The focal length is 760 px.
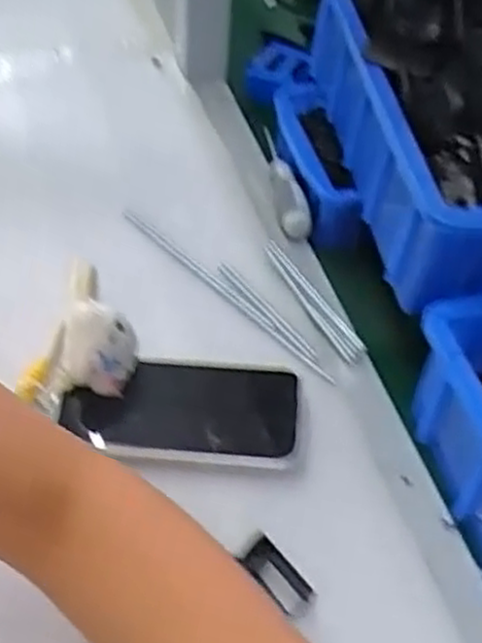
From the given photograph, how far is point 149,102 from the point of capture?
0.677 metres

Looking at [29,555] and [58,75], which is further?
[58,75]

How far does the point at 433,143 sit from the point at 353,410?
0.543 feet

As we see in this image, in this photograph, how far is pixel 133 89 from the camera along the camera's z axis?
0.687 m

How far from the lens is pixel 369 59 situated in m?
0.497

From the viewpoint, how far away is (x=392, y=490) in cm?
44.1

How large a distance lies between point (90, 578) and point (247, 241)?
33.0 centimetres

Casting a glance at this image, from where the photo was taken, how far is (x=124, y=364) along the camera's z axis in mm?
453

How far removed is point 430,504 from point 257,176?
11.93 inches

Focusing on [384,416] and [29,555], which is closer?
[29,555]

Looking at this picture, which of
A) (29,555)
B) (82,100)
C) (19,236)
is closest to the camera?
(29,555)

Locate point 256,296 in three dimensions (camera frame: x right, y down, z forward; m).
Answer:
(0.010, -0.017, 0.541)

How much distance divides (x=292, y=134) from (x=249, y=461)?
27.2 centimetres

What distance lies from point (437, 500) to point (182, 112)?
394 mm

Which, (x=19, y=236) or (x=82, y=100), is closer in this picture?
(x=19, y=236)

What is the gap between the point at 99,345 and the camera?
43.2 cm

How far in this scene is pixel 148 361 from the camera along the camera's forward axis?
481 mm

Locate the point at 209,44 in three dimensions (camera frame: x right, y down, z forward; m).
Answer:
(-0.030, -0.247, 0.719)

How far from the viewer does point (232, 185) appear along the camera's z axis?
623 millimetres

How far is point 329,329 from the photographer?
0.517 m

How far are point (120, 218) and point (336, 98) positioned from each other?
0.183m

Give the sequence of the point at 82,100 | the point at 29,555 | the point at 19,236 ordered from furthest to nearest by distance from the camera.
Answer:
1. the point at 82,100
2. the point at 19,236
3. the point at 29,555

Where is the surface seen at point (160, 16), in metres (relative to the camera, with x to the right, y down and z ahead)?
(-0.077, -0.284, 0.748)
